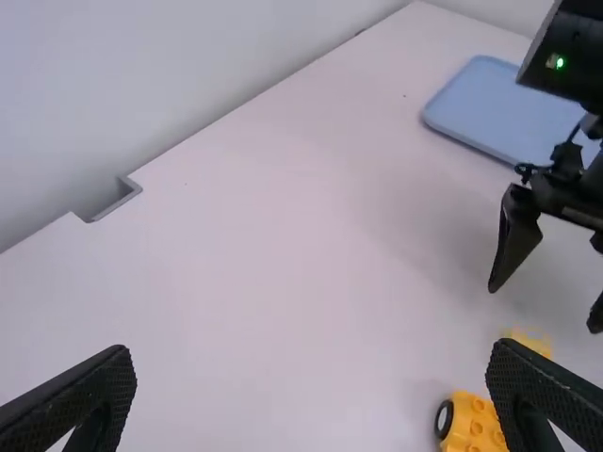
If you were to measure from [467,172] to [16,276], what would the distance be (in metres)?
0.492

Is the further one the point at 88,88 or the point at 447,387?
the point at 88,88

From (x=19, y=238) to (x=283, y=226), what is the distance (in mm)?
262

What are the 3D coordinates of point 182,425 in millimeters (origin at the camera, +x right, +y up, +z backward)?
(-91, -139, -259)

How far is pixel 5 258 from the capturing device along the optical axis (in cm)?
32.9

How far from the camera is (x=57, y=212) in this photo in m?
0.383

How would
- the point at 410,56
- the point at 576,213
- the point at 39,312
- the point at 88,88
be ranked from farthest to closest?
the point at 410,56 > the point at 88,88 > the point at 39,312 > the point at 576,213

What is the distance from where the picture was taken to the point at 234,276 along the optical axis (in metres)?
0.339

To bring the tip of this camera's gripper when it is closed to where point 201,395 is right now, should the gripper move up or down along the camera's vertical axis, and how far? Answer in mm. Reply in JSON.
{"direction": "down", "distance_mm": 89}

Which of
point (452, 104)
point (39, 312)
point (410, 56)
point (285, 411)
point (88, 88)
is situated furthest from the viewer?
point (410, 56)

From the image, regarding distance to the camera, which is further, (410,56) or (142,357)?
(410,56)

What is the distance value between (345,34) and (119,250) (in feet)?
1.843

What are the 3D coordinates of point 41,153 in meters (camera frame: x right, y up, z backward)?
(-0.251, 0.071, -0.342)

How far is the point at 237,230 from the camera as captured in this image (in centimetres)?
37.3

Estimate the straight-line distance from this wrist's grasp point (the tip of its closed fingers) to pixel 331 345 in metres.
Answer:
0.222

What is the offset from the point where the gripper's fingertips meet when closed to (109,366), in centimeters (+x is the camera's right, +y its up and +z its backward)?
(-4.6, 0.3, 1.1)

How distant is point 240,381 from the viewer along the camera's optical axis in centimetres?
28.1

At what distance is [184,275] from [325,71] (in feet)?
1.357

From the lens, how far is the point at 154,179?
0.407 metres

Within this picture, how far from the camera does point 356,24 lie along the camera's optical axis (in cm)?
69.0

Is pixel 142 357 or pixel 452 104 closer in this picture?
pixel 142 357

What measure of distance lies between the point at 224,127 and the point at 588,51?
380mm

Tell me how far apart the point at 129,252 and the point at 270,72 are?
35.5 cm

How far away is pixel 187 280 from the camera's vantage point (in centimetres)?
33.2

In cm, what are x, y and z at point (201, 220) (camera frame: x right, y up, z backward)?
(-11.1, 0.9, -37.6)

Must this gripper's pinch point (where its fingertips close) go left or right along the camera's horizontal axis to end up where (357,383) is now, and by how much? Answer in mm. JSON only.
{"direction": "right", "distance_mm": 37}

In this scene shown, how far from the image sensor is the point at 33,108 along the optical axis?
316mm
